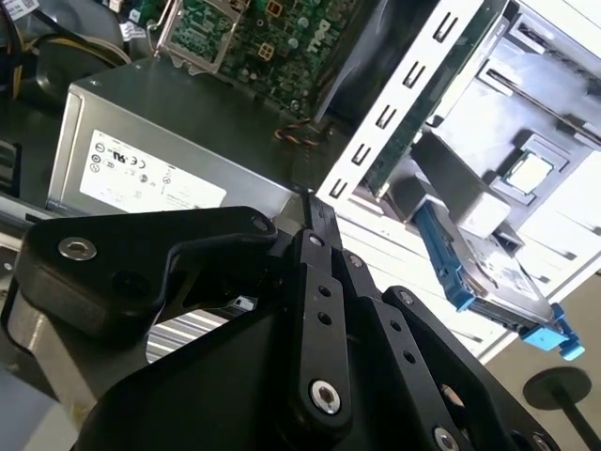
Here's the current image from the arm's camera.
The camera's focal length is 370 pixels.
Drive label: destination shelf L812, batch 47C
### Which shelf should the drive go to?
The drive should go to shelf L812.

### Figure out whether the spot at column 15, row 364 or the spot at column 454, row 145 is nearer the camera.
Should be the spot at column 15, row 364.

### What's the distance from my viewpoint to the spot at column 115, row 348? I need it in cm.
6.8 cm.

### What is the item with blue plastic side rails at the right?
A hard drive

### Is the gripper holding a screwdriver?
No, there's no screwdriver.

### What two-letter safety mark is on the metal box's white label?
CE

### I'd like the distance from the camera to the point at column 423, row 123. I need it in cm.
It's 27.1 cm away.

